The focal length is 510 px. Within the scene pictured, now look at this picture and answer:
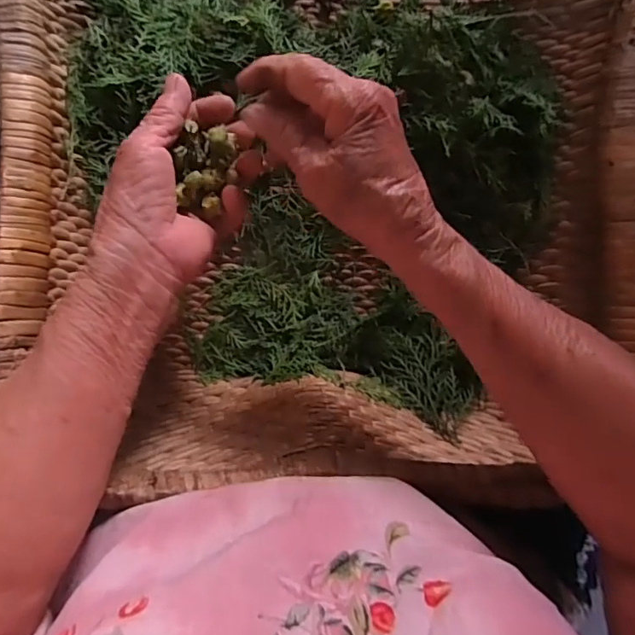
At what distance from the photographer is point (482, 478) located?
323 millimetres

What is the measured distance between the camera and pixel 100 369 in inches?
9.86

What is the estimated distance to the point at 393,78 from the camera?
0.370 m

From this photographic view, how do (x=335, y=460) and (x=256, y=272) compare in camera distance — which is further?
(x=256, y=272)

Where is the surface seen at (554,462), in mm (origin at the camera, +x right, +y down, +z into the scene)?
(118, 70, 279)

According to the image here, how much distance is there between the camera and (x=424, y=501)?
0.304 metres

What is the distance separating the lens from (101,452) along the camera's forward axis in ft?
0.842

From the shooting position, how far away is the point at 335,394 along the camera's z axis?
37.3 cm

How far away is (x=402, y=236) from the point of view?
25.8 centimetres

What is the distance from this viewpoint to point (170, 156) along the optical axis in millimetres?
278

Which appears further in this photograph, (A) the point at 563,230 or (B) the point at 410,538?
(A) the point at 563,230

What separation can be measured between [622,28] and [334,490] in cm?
36.4

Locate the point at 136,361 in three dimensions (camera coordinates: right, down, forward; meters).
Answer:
(-0.096, 0.021, 0.267)

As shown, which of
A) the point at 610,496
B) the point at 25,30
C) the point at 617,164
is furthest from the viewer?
the point at 617,164

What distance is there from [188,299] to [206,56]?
0.184 m

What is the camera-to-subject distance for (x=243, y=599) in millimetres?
228

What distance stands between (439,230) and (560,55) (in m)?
0.241

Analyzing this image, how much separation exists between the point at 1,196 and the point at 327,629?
274 mm

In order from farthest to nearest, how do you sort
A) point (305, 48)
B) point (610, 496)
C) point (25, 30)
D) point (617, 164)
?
1. point (305, 48)
2. point (617, 164)
3. point (25, 30)
4. point (610, 496)

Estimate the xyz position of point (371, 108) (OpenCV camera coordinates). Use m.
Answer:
(0.026, -0.104, 0.242)

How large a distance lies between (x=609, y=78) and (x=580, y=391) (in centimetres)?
23.5

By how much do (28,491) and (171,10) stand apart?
12.57 inches

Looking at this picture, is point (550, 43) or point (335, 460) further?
point (550, 43)
